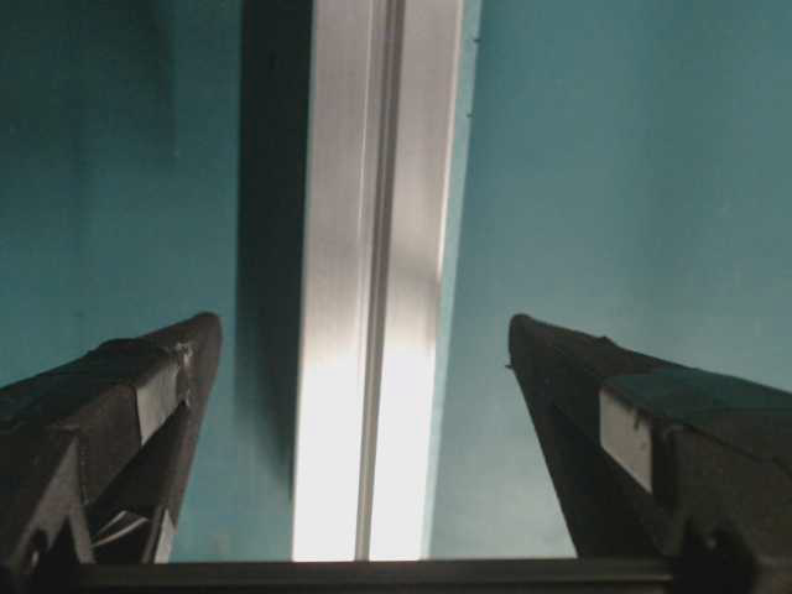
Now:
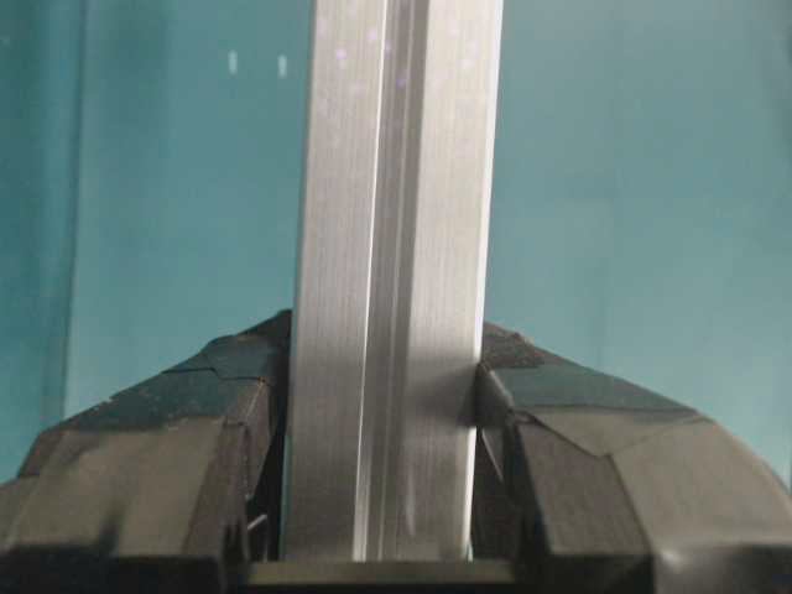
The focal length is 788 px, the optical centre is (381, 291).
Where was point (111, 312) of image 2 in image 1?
out of view
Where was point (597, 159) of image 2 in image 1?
out of view
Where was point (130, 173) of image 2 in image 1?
out of view
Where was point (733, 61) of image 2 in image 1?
out of view
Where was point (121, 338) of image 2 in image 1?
out of view
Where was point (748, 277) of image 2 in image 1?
out of view
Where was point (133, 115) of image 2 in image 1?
out of view
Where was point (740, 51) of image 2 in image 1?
out of view
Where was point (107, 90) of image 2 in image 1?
out of view
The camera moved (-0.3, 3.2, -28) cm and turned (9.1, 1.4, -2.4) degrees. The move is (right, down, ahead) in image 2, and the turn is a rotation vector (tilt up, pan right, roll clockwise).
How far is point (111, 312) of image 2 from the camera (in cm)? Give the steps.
Match in image 1: out of view, so can't triangulate
Depth by eye ≈ 47.1 cm
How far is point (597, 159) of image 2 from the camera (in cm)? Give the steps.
Match in image 1: out of view, so can't triangulate
Depth by eye ≈ 48.2 cm
